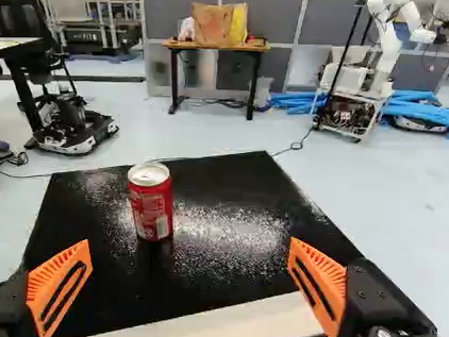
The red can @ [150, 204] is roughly 5.4 centimeters across.
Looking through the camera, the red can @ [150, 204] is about 33.1 centimeters away.
